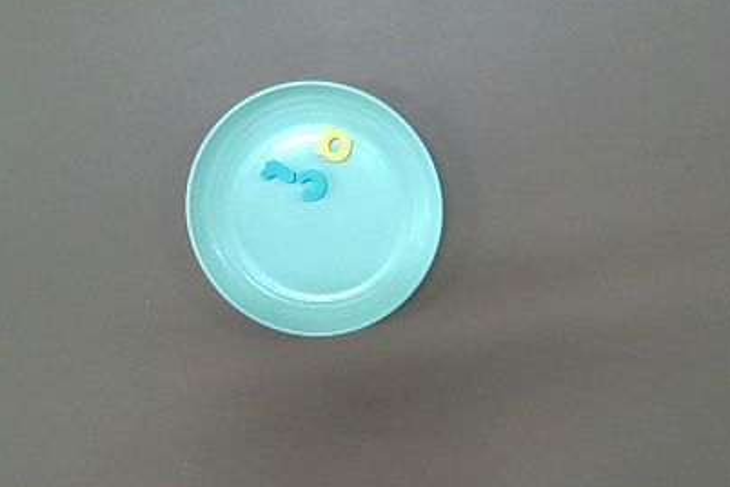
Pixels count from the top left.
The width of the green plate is 19.9 cm.
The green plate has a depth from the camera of 56.8 cm.
